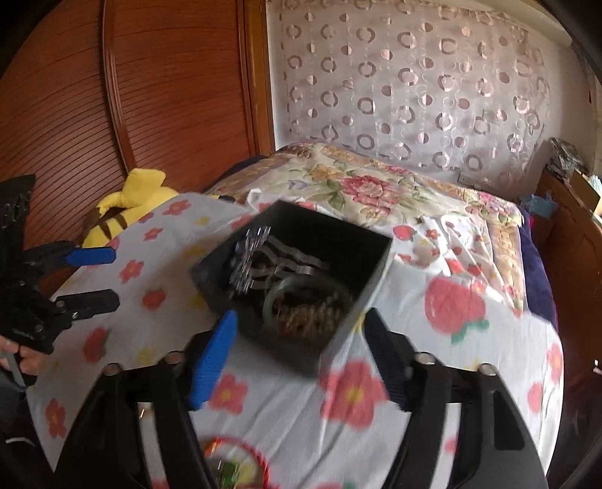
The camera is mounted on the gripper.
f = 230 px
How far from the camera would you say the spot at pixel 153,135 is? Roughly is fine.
67 cm
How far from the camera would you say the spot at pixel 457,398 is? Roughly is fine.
6 cm
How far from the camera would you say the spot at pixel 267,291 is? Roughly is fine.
20 cm
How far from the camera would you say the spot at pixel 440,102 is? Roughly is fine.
120 cm
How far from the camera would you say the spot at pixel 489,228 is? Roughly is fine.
70 cm
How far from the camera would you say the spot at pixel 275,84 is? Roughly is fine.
171 cm
